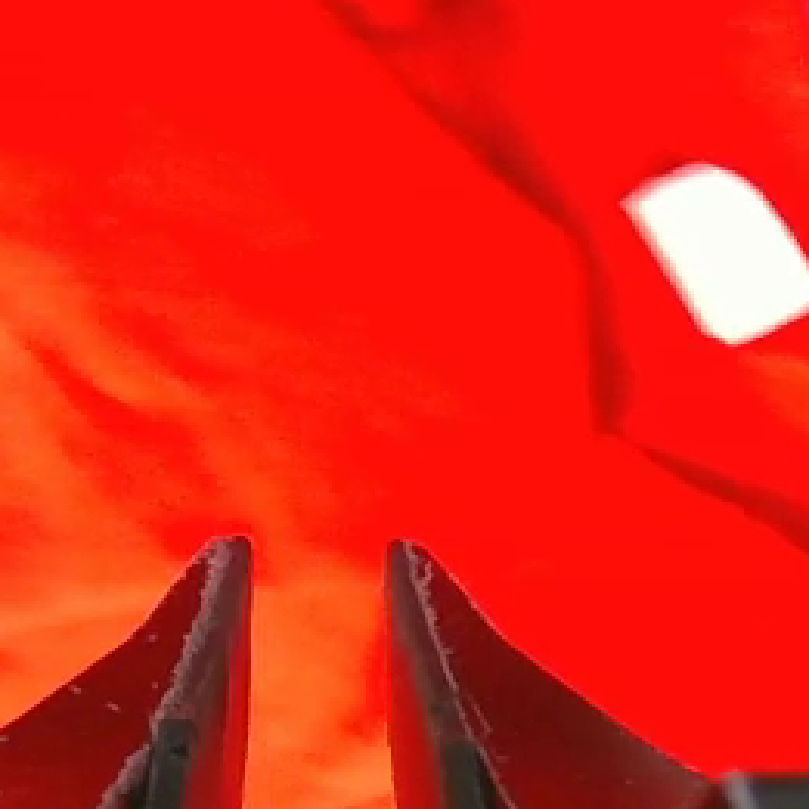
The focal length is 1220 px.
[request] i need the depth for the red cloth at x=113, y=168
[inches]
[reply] 7 inches, roughly.
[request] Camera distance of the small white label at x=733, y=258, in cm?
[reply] It's 19 centimetres away.
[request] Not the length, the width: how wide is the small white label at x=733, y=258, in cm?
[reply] That'd be about 2 centimetres.
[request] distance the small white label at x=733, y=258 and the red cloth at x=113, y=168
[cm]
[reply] Best guess: 10 centimetres.
